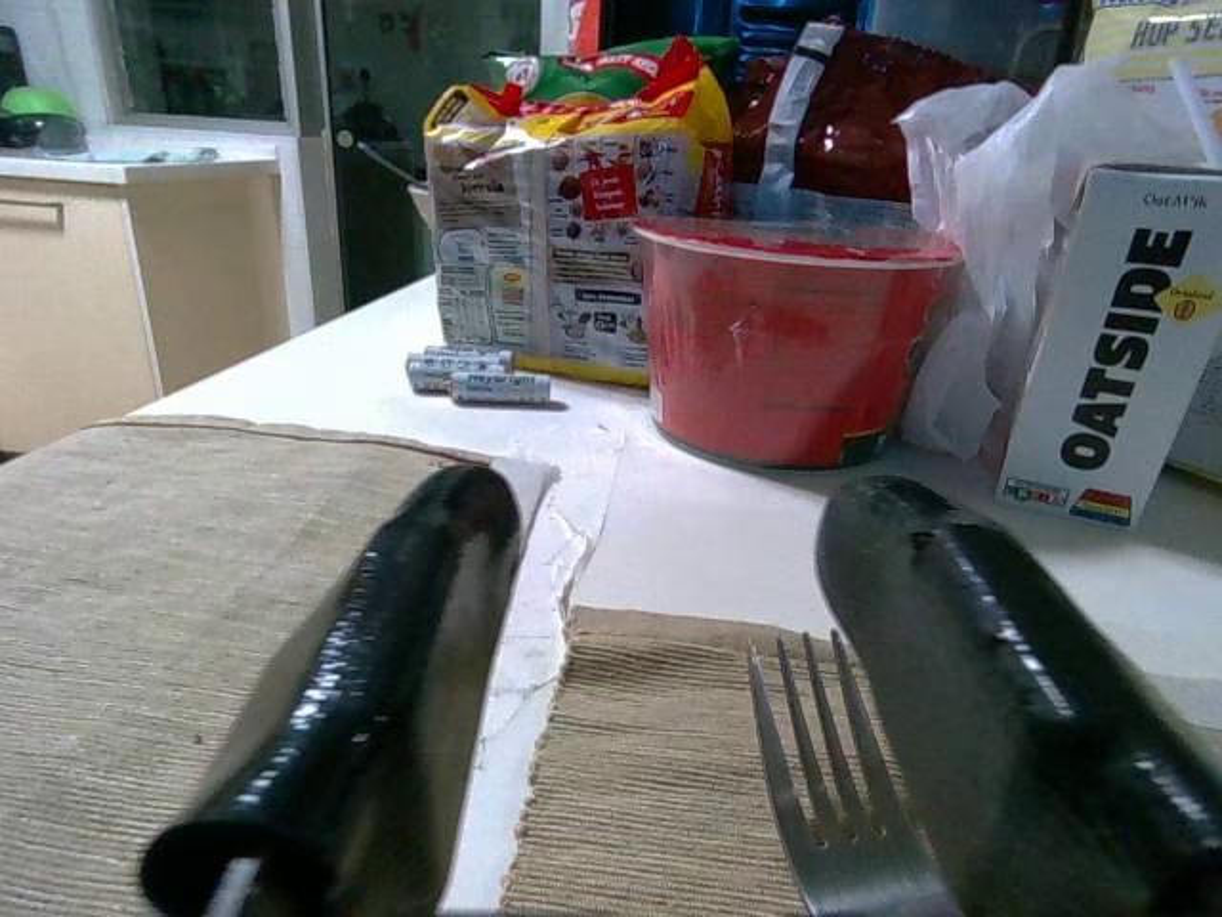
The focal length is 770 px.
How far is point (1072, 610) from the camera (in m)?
0.067
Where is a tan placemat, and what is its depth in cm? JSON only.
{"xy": [172, 543], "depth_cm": 22.3}
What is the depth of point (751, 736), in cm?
16.6
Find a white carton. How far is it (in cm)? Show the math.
Pixel: (1131, 325)
Opposite edges: (1077, 516), (1175, 170)
Span in pixels = sqrt((1175 - 1077)^2 + (516 - 170)^2) = 360 px
Physical span: about 11.8 cm
Depth = focal length * physical span / span in pixels = 770 * 11.8 / 360 = 25.2 cm
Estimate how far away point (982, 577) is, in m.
0.070
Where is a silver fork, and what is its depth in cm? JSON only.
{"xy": [860, 858], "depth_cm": 13.9}
